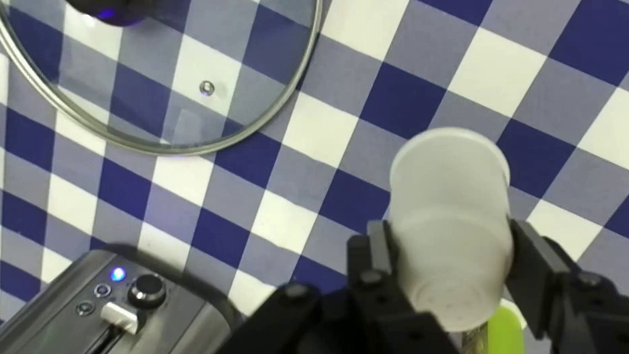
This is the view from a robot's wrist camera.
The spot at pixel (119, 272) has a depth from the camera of 401 millimeters.
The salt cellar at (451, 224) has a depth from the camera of 144 millimeters.
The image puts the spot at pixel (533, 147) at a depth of 304 millimeters.
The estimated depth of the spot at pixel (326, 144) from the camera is 348 millimeters.
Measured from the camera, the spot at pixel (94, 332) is 349 millimeters away.
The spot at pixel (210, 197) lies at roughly 396 millimeters from the camera.
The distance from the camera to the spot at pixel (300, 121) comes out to 348 millimeters.
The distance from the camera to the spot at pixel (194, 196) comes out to 400 millimeters.
